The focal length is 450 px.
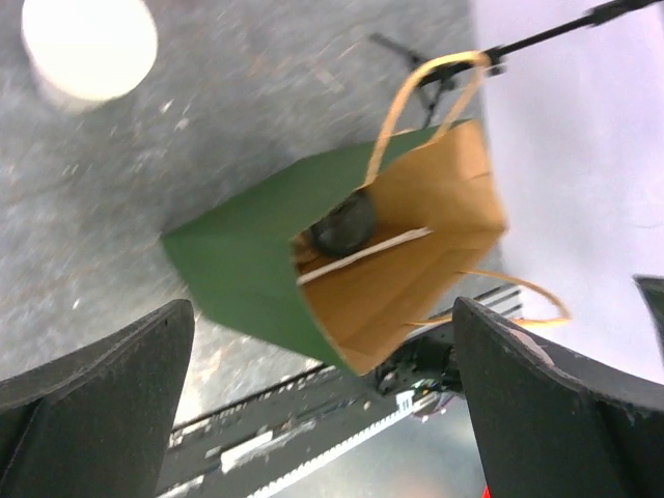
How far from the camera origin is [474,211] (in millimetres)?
424

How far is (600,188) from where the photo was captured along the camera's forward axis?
0.757 meters

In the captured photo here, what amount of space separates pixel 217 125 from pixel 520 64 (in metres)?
0.590

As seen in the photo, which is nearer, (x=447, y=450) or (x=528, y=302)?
(x=447, y=450)

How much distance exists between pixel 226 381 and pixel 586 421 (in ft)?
1.669

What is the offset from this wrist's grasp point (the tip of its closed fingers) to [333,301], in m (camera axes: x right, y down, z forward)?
(0.005, 0.030, 0.275)

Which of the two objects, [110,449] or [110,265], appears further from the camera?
[110,265]

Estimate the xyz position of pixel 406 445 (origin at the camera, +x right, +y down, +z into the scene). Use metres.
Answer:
(0.119, 0.315, 0.717)

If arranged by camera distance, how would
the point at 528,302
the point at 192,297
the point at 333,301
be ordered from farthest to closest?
the point at 528,302 > the point at 192,297 > the point at 333,301

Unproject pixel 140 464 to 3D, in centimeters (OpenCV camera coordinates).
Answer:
(-4.5, 5.1, 10.5)

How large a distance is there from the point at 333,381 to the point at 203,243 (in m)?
0.330

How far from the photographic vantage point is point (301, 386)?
23.57 inches

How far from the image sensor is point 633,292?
75.0 cm

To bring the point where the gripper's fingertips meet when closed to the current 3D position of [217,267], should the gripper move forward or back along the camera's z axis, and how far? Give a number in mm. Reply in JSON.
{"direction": "forward", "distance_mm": 235}

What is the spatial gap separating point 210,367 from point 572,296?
0.667 meters

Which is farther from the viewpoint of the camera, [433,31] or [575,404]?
[433,31]

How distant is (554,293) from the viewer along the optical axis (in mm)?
858

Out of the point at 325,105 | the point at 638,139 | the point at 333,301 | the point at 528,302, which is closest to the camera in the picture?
the point at 333,301

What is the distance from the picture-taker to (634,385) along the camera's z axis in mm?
77

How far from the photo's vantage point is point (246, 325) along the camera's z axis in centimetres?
40.0

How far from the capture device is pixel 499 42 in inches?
32.65

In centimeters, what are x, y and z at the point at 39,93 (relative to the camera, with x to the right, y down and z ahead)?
(-27.7, -14.7, 41.9)

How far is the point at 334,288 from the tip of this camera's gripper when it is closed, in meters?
0.300

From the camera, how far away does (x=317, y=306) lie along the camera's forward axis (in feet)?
1.398

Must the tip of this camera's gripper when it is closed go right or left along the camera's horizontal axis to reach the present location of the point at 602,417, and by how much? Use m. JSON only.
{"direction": "right", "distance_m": 0.045}

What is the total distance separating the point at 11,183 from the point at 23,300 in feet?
0.357

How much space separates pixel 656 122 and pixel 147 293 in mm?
756
